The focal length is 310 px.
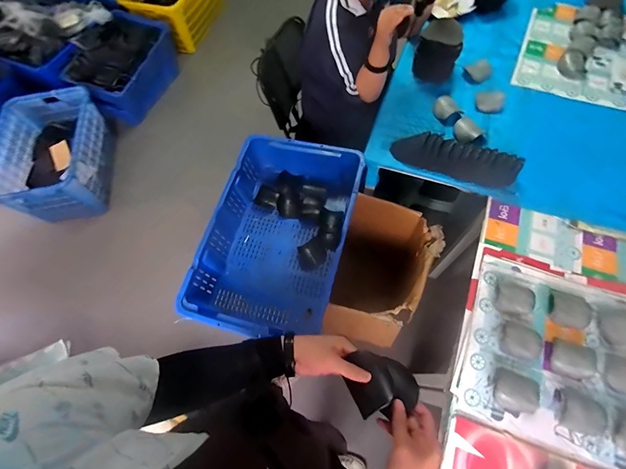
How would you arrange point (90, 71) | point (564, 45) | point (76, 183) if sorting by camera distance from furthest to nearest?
point (90, 71)
point (76, 183)
point (564, 45)

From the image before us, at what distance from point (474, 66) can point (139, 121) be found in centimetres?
213.8

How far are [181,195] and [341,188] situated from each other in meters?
1.484

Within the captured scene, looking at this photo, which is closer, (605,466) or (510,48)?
(605,466)

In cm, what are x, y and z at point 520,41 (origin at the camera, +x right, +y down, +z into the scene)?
(85.9, -80.1, 128.8)

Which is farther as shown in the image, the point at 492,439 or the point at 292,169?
the point at 292,169

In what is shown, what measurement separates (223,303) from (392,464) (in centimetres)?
75.9

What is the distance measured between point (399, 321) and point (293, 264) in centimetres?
39.5

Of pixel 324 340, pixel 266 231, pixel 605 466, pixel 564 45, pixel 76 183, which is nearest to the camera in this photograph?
pixel 324 340

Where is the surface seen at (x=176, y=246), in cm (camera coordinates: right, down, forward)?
(-101.4, 8.8, 230.5)

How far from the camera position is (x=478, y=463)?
69.5cm

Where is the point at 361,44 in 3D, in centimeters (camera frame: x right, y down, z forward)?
(17.8, -69.9, 113.8)

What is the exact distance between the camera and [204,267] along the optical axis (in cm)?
98.9

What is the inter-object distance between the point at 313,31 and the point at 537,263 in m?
1.035

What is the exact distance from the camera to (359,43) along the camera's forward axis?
1133mm

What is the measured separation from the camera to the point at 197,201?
87.56 inches

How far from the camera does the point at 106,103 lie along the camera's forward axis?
192.3 centimetres

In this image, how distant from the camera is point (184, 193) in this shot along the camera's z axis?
218.1 cm

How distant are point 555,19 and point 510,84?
50.3cm

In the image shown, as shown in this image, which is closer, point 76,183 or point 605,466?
point 605,466

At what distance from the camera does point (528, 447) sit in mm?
696

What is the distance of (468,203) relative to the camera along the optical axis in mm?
1702

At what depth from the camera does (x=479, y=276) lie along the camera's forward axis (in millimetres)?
870
